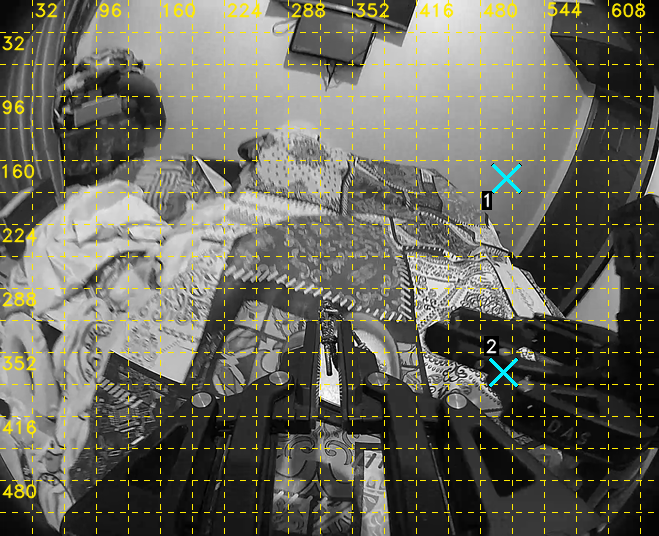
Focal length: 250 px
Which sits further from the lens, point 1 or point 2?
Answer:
point 1
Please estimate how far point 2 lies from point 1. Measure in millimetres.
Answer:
roughly 2021 mm
